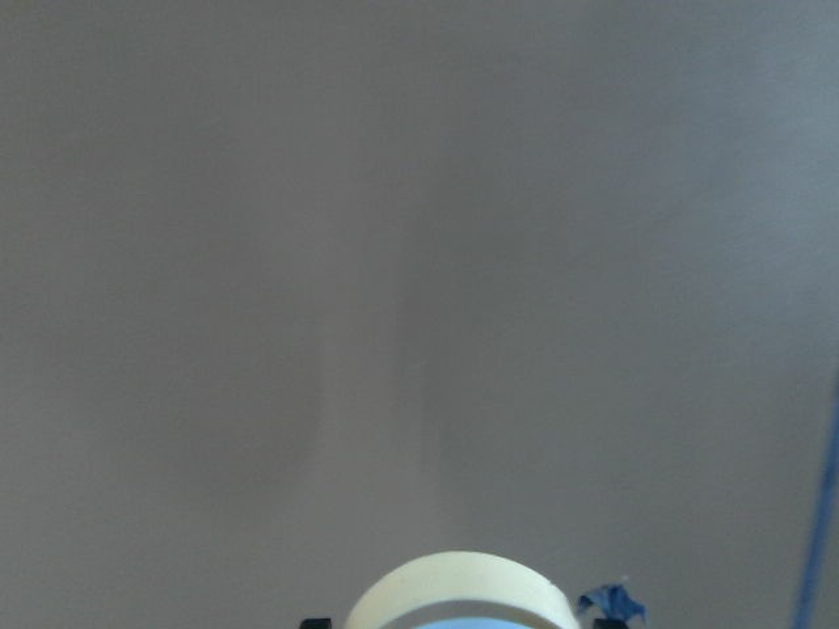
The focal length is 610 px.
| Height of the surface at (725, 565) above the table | 0 cm |
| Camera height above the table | 21 cm |
